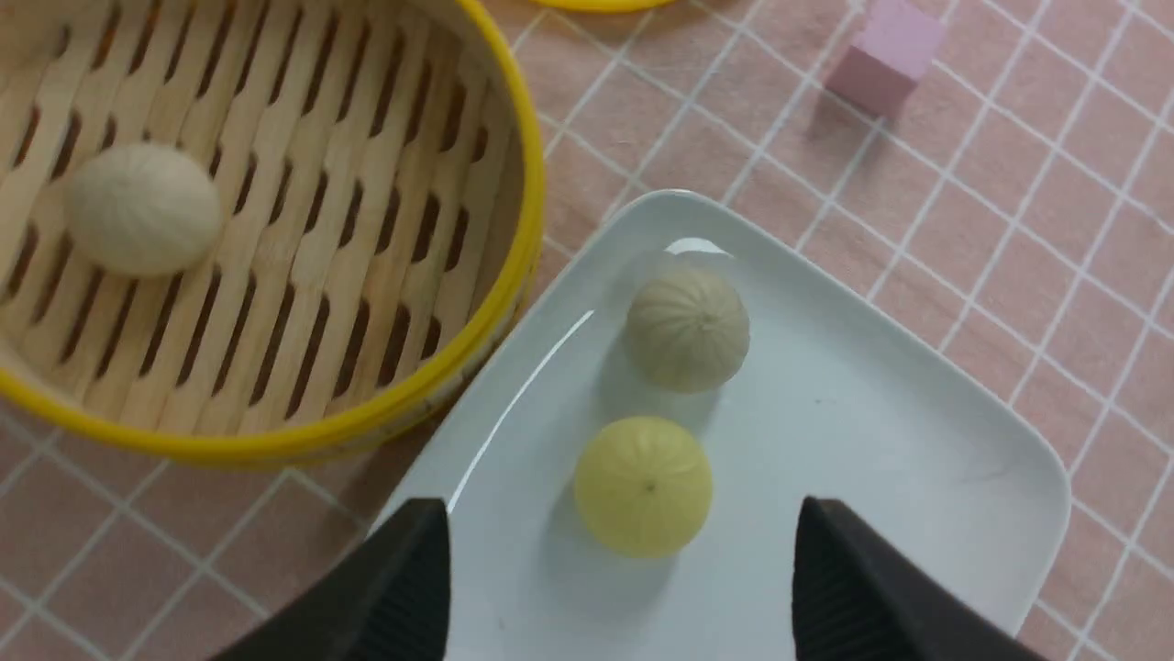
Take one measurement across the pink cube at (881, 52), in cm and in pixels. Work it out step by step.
Physical size ≈ 3.4 cm
Endpoints: (855, 37), (921, 77)
Size in pixels = √((921 - 855)² + (77 - 37)²) = 77 px
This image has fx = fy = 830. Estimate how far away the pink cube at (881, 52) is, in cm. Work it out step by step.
Depth = focal length · physical size / size in pixels = 830 · 3.4 / 77 = 36.6 cm
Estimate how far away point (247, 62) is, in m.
0.34
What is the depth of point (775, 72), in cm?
40.0
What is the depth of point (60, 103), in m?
0.33
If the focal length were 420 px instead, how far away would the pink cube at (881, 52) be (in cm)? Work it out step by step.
Depth = focal length · physical size / size in pixels = 420 · 3.4 / 77 = 18.5 cm
